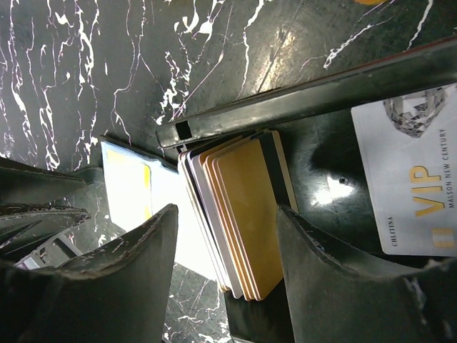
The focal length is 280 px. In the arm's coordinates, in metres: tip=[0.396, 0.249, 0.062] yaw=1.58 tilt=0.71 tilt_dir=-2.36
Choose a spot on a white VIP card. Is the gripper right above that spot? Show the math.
White VIP card: pixel (407, 133)
Where the gripper would land: (228, 210)
Gap right in the image ≈ 0.075 m
Gap up in the image ≈ 0.039 m
Image right, in the arm's axes = (cos(yaw), sin(yaw)) = (cos(1.58), sin(1.58)) = (-0.009, 1.000)
Image up, in the arm's axes = (-sin(yaw), cos(yaw)) = (-1.000, -0.009)
Move = gap right · image right + gap up · image up = 0.075 · (-0.009, 1.000) + 0.039 · (-1.000, -0.009) = (-0.040, 0.075) m
Goal = tip + move = (0.396, 0.249) + (-0.040, 0.075) = (0.356, 0.324) m
Length of the move = √((-0.040)² + 0.075²) = 0.085 m
Lined up (within 0.02 m)? 0.085 ≥ 0.02, so no
